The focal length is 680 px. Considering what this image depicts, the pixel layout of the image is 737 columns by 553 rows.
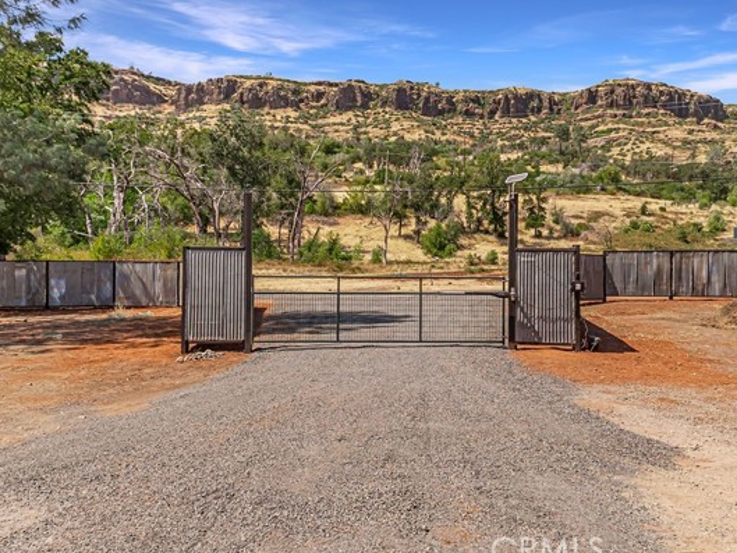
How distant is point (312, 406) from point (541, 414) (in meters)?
3.11

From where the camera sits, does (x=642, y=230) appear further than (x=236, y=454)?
Yes

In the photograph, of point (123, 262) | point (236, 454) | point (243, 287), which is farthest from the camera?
point (123, 262)

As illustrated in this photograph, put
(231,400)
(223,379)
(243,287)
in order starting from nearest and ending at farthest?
(231,400) < (223,379) < (243,287)

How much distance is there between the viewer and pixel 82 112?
28381 mm

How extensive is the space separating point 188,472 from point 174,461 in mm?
454

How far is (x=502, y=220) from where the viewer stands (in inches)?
2269

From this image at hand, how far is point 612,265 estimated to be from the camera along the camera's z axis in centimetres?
2862

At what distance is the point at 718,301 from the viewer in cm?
2721

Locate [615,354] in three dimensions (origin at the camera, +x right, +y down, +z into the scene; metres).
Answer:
(5.38, 1.70, 14.73)

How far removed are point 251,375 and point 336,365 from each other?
5.22 ft

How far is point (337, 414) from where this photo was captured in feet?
29.2

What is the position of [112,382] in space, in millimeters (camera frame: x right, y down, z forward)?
(-4605, 1903, 12304)

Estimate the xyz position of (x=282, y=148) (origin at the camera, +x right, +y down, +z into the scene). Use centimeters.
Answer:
(-709, -1053, 5589)

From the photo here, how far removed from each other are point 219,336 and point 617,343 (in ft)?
30.7

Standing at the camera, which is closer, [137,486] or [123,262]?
[137,486]

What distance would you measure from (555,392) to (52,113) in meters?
22.3

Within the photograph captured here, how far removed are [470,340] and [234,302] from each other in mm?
5392

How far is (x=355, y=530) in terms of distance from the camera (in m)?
5.27

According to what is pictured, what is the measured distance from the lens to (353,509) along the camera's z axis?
5.67m

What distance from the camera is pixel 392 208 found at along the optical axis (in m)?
50.2

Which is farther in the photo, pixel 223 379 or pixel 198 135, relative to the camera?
pixel 198 135

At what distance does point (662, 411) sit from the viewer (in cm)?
970
